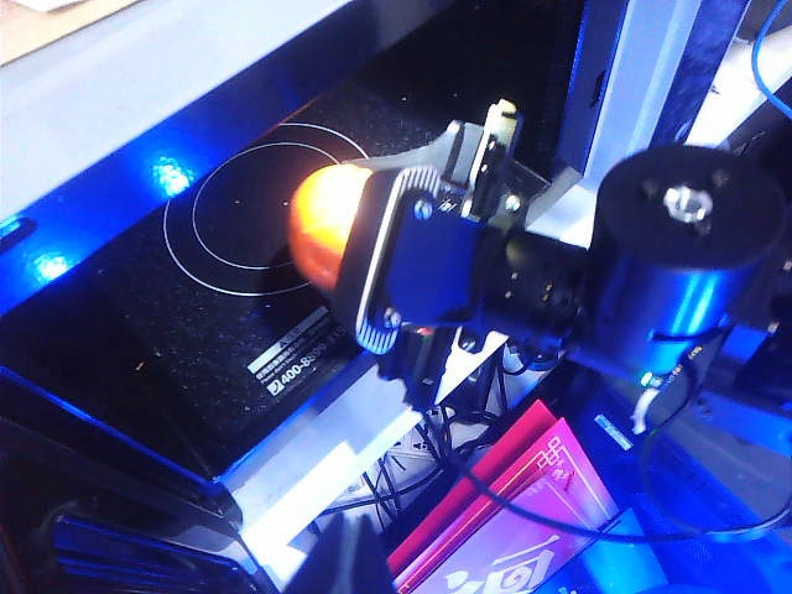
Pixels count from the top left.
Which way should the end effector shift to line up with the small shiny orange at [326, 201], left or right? left
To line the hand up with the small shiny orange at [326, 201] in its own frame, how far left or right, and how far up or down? left by 3.8 cm and down by 2.5 cm
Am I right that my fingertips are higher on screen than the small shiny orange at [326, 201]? no
